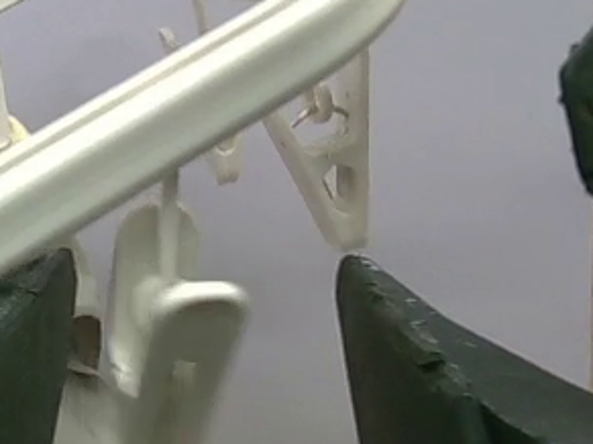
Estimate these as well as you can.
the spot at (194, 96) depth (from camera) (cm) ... 12.5
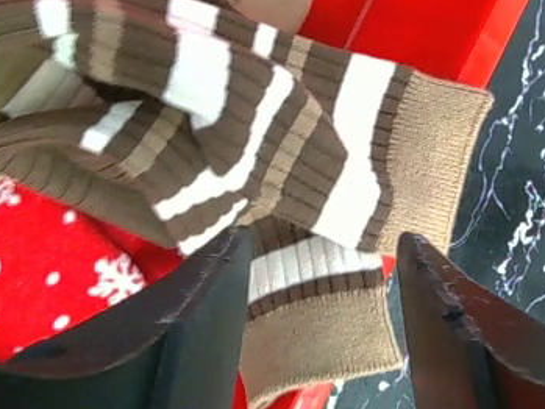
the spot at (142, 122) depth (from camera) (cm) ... 18.8
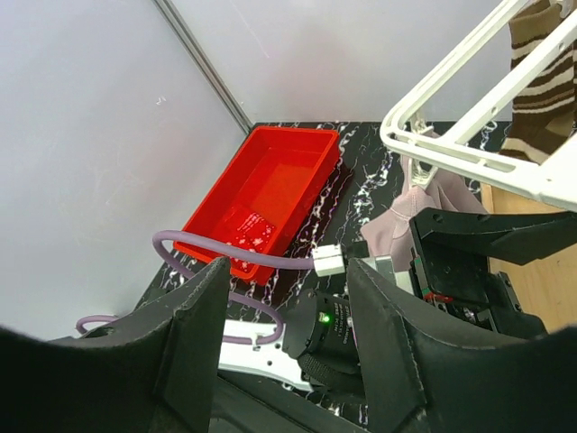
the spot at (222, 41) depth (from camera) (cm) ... 94.8
